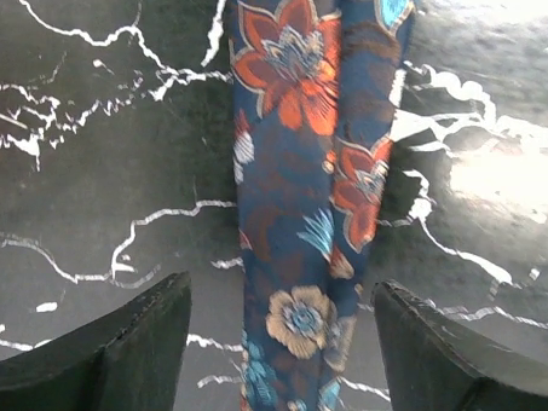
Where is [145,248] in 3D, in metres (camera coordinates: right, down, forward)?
(-0.046, 0.016, 0.172)

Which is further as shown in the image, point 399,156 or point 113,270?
point 113,270

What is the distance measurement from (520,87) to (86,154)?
0.449 feet

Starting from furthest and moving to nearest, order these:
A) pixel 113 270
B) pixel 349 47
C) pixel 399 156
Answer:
pixel 113 270
pixel 399 156
pixel 349 47

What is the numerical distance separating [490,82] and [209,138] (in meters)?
0.085

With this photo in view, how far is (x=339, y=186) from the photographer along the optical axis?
0.133 meters

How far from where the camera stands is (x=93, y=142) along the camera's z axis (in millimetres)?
160

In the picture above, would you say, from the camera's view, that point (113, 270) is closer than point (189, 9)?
No

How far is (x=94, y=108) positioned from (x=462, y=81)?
4.46 inches

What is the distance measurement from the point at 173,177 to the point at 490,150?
0.328ft

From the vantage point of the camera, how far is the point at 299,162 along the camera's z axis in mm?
130

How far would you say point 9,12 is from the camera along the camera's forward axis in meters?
0.149

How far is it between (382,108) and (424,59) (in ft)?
0.068

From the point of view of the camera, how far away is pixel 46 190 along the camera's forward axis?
170 millimetres

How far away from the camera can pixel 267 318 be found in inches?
5.85

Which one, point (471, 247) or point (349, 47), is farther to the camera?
point (471, 247)

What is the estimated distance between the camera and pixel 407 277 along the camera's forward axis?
6.19 inches

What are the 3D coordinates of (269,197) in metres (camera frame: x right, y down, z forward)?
(-0.001, -0.002, 0.136)

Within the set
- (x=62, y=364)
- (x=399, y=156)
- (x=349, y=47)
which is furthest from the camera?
(x=399, y=156)

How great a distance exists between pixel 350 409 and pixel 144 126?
0.432 feet

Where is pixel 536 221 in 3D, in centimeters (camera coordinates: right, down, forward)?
(8.1, 0.5, 14.3)

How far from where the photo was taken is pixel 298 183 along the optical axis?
132 millimetres

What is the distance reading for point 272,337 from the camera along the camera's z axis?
0.150 m
